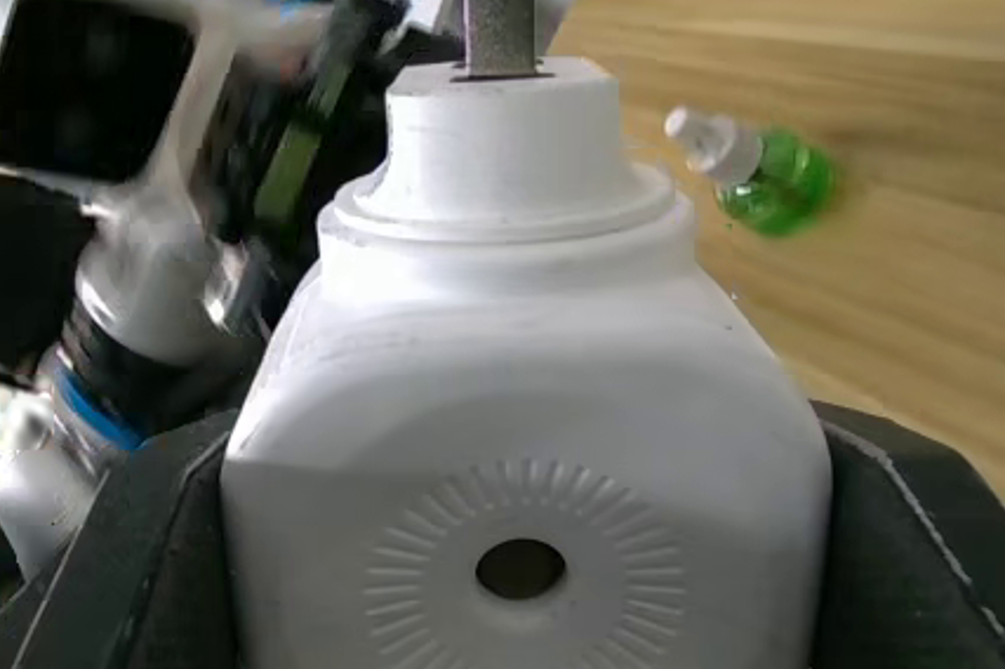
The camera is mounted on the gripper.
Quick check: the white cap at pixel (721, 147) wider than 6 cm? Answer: no
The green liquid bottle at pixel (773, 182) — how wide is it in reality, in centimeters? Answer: 3.7 cm
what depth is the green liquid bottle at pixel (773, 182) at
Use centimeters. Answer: 40.3 cm
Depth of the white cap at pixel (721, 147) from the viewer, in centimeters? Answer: 39.4 cm
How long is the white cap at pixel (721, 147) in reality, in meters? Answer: 0.044 m
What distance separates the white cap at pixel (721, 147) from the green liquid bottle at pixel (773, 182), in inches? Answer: 1.2 in
